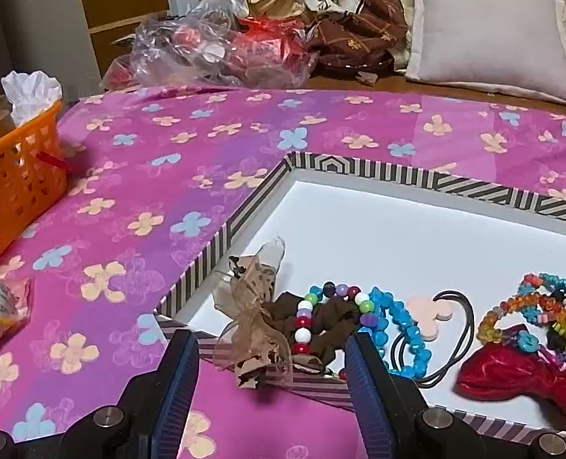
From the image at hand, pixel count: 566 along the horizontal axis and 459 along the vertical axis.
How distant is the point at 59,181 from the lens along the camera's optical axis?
45.5cm

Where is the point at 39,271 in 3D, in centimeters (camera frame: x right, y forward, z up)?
(-24.2, 34.7, -4.0)

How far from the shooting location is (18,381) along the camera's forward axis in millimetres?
246

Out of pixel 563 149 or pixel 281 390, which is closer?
pixel 281 390

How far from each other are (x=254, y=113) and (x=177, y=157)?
0.571 feet

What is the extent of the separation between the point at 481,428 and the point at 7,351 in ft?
1.146

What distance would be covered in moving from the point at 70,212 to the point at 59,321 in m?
0.184

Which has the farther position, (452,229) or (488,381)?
(452,229)

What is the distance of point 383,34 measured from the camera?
2.501 ft

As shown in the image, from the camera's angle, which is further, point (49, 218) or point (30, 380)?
point (49, 218)

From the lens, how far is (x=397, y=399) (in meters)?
0.085

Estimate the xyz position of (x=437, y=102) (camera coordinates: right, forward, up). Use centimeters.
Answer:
(24.8, 58.9, 20.4)

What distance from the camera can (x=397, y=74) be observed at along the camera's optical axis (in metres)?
0.828

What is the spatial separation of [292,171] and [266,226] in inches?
3.00

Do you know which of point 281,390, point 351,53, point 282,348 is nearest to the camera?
point 282,348

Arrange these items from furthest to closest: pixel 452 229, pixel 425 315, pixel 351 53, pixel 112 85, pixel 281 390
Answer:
pixel 112 85
pixel 351 53
pixel 452 229
pixel 425 315
pixel 281 390

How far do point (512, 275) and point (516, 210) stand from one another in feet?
0.243

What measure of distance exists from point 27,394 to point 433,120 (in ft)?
1.855

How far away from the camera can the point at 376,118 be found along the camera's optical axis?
1.796 ft

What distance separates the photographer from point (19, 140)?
0.371m

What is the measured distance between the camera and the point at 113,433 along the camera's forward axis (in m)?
0.068

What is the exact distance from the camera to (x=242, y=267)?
0.281 metres

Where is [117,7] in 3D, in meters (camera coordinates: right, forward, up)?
(-0.530, 1.089, 0.732)
